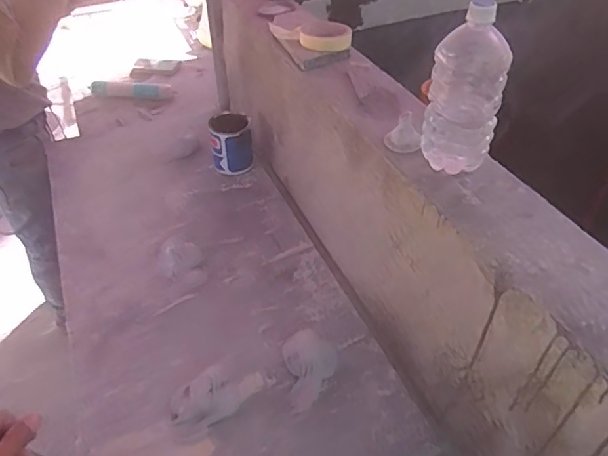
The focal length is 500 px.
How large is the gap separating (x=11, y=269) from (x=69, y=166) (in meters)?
1.156

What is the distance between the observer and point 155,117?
1.435 meters

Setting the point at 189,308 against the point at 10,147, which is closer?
the point at 189,308

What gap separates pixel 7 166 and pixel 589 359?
50.28 inches

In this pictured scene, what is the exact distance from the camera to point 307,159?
995 mm

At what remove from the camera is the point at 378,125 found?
78.3 cm

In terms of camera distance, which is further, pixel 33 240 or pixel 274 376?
pixel 33 240

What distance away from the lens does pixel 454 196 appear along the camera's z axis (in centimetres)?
65.1

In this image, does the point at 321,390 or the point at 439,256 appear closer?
the point at 439,256

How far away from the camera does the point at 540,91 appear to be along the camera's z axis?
183.9cm

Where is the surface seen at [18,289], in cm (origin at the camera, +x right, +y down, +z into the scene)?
(-123.8, 26.3, 215.1)

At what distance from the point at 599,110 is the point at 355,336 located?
144.8cm

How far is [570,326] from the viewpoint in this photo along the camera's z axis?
1.653ft

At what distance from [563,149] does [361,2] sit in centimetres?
110.8

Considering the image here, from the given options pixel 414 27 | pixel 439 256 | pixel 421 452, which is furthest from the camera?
pixel 414 27

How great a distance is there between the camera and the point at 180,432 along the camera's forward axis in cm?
75.8

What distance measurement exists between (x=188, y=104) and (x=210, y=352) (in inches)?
34.66

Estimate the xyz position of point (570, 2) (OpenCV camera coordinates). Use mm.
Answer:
(848, -717, 1591)

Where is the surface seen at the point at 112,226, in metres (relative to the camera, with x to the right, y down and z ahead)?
(-0.424, -0.005, 1.099)

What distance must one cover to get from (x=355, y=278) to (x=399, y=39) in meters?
0.769

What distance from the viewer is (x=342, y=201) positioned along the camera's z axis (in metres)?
0.922

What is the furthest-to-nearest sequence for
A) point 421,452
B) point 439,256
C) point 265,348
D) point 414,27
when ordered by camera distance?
point 414,27 → point 265,348 → point 421,452 → point 439,256

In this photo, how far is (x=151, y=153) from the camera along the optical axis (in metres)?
1.263
